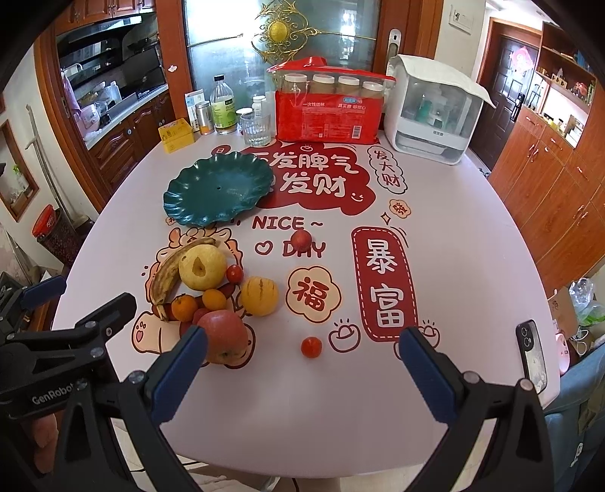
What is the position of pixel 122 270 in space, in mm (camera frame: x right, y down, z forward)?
(-350, 20, 346)

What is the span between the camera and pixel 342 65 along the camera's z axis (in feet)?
1.738

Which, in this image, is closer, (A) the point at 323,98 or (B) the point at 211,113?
(A) the point at 323,98

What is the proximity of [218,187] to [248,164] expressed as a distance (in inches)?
3.63

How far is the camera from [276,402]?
0.251 metres

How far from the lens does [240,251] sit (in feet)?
1.236

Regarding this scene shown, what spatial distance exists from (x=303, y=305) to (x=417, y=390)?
208 millimetres

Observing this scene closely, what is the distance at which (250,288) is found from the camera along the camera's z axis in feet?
0.930

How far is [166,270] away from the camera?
1.030ft

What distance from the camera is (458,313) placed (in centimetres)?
32.0

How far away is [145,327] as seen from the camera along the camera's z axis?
0.293 meters

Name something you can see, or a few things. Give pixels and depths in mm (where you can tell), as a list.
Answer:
- phone [531, 355]
- small red fruit [301, 239]: 357 mm
- red apple [223, 334]: 242 mm
- empty teal wavy plate [219, 187]: 459 mm
- spotted banana [169, 276]: 315 mm
- yellow pear [202, 267]: 308 mm

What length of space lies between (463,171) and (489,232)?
26.7 centimetres

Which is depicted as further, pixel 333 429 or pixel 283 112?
pixel 283 112

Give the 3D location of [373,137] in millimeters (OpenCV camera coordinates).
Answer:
(201, -355, 576)

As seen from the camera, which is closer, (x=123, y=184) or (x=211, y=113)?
(x=123, y=184)

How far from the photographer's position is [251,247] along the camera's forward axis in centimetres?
38.2

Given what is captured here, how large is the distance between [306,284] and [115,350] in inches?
13.45
